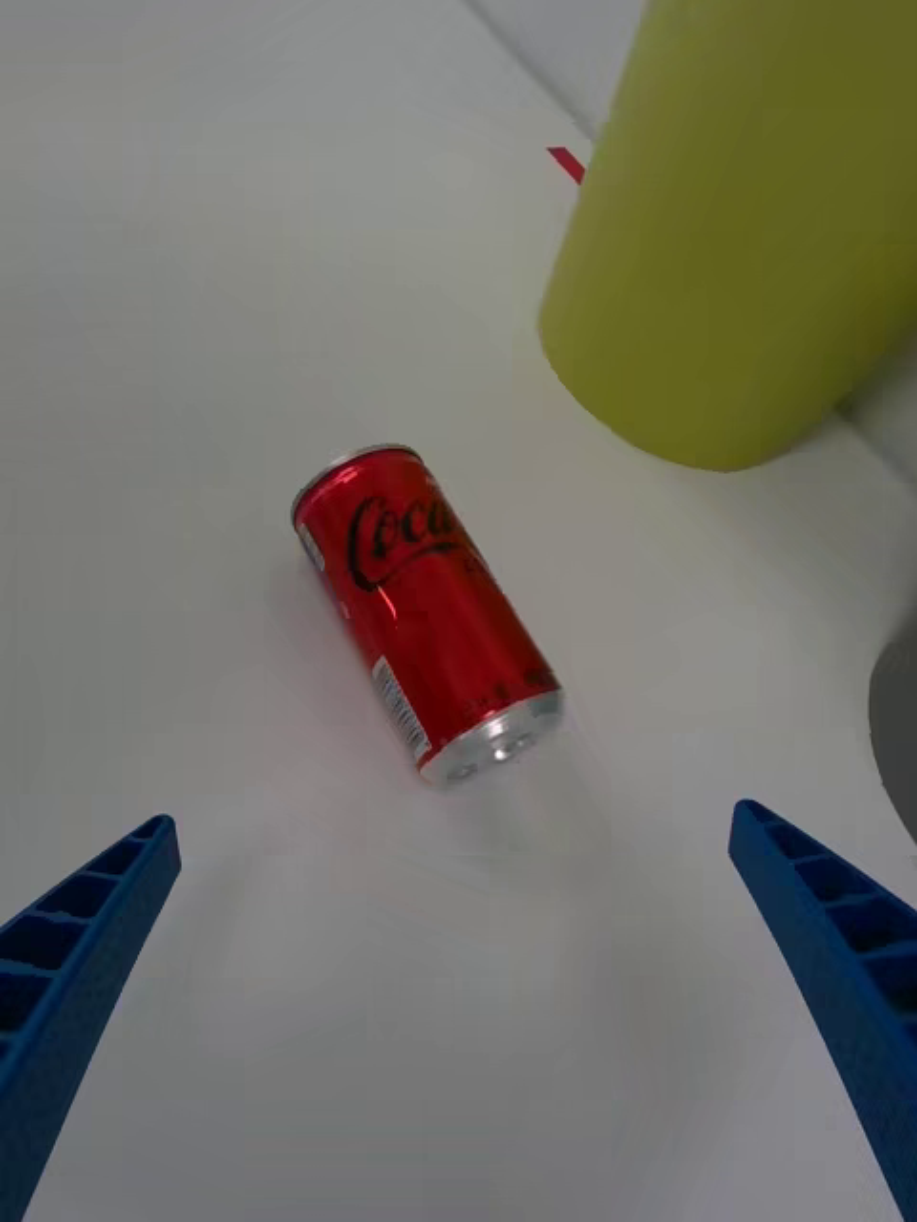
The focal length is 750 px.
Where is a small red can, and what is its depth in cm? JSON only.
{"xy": [425, 611], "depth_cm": 22.5}
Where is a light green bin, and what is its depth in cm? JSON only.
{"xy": [751, 210], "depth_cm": 26.9}
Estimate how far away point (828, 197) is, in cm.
25.4
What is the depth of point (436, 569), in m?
0.231
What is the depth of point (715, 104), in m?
0.255
